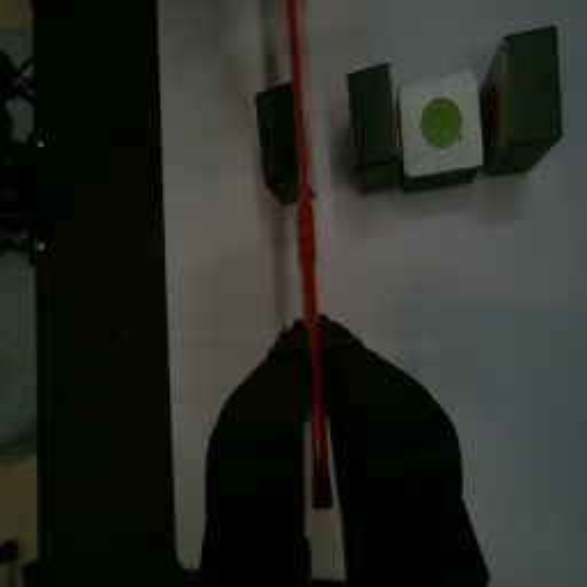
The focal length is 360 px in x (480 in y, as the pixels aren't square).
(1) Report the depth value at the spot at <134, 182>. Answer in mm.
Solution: 239 millimetres
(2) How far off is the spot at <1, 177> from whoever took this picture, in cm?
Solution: 22 centimetres
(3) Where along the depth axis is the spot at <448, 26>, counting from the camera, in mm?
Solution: 196 millimetres
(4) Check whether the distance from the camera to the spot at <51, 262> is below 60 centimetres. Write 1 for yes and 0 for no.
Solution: 1
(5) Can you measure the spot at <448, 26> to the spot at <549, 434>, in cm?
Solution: 17 centimetres
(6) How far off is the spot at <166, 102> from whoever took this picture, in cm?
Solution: 24 centimetres
